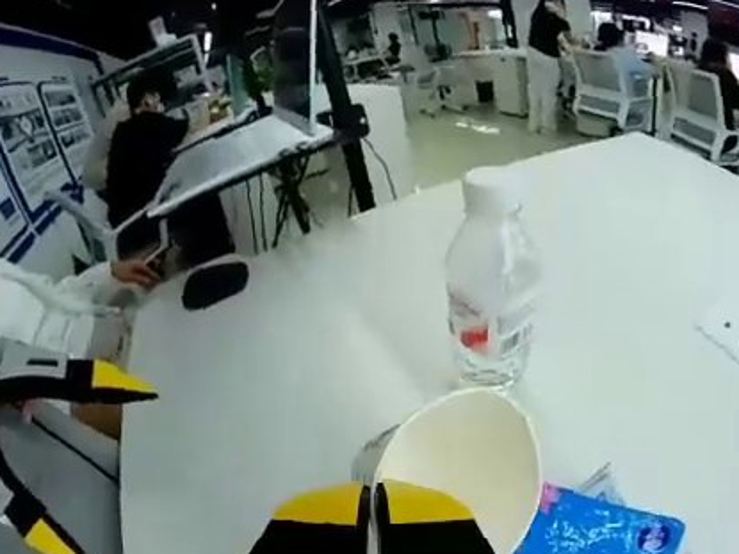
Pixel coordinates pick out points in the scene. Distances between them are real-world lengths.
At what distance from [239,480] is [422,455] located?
0.20m

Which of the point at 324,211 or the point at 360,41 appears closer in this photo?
the point at 324,211

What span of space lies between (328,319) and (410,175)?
1.87m

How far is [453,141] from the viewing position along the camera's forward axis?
10.542 feet

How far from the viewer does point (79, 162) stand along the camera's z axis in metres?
2.97

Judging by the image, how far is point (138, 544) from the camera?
0.21 meters

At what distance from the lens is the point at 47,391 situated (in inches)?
6.97

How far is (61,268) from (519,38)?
551.0cm

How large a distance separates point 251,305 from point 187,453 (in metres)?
0.21

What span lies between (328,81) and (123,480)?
2.048 ft

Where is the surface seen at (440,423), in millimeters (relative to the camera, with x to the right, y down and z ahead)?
(27, 55, 133)

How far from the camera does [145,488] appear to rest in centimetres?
25.2

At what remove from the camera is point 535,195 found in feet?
1.77

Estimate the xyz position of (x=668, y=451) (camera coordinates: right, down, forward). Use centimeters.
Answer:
(22.8, 12.4, 19.2)

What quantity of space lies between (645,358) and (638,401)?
5.1 centimetres

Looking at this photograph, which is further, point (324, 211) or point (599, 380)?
point (324, 211)

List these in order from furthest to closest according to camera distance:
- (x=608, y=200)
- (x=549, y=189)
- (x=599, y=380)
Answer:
(x=549, y=189)
(x=608, y=200)
(x=599, y=380)

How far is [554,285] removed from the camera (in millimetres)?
367

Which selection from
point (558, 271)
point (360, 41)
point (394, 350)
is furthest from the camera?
point (360, 41)

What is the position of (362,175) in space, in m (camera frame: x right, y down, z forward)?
(-0.013, -0.191, 0.687)

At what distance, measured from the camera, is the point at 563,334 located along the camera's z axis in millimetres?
313

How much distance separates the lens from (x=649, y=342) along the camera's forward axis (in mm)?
277

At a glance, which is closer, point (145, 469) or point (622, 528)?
point (622, 528)
